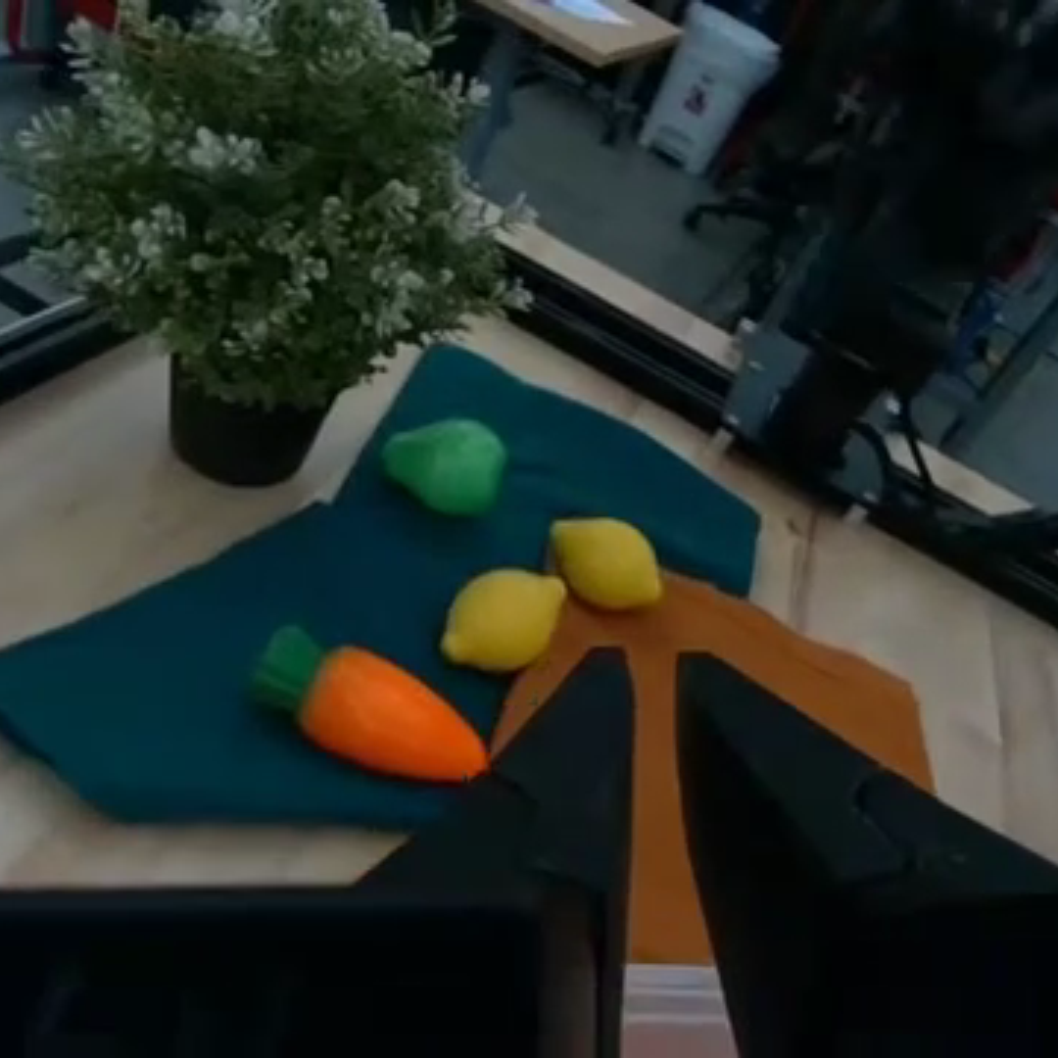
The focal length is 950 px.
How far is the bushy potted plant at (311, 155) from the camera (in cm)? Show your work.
Actual span: about 14.7 cm
Edges: (104, 308), (431, 68)
Apparent span = sqrt((431 - 104)^2 + (308 - 68)^2) = 406 px
Depth = focal length * actual span / apparent span = 950 * 14.7 / 406 = 34.4 cm
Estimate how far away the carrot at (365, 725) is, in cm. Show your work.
Actual span: about 3.6 cm
Edges: (349, 758), (395, 666)
Apparent span = sqrt((395 - 349)^2 + (758 - 666)^2) = 103 px
Depth = focal length * actual span / apparent span = 950 * 3.6 / 103 = 33.2 cm
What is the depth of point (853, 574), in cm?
61.2
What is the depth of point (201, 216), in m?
0.336
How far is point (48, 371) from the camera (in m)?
0.452
